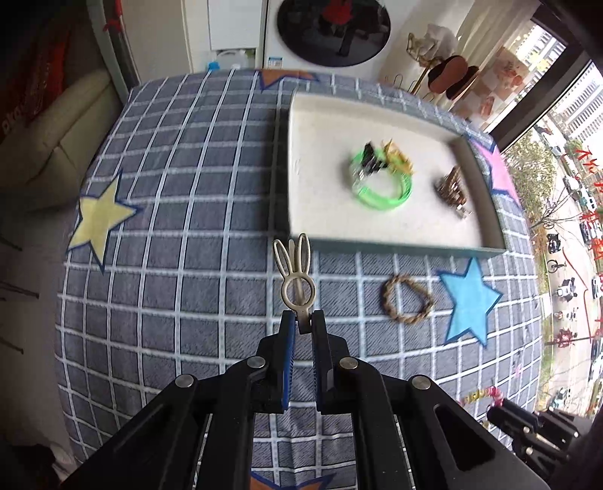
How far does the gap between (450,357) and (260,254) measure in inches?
9.57

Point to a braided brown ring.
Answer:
(407, 303)

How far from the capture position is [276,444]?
16.6 cm

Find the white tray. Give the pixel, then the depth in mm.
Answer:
[395, 247], 210 mm

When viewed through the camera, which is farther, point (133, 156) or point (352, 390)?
point (133, 156)

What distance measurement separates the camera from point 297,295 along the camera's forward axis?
13.0 centimetres

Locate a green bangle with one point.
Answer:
(380, 188)

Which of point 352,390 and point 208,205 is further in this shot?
point 208,205

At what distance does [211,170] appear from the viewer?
236 mm

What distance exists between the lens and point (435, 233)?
0.823ft

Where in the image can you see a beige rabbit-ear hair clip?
(294, 277)

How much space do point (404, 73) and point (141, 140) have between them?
130.8 cm

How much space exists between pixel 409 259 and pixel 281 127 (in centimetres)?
22.7

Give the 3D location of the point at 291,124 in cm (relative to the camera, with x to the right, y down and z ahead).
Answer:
(-1.4, -15.0, 23.2)

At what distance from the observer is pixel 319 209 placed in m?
0.24

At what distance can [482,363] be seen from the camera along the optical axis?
0.22 m

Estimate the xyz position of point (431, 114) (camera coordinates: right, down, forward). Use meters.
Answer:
(0.244, -0.274, 0.335)

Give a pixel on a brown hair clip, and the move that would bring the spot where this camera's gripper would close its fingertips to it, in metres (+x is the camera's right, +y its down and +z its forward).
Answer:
[452, 188], offset (0.197, -0.126, 0.123)

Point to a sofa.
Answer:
[49, 150]

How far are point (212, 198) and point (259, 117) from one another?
13.9 cm

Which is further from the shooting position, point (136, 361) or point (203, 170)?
point (203, 170)

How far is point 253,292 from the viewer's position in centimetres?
20.6

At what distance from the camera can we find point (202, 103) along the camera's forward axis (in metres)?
0.27
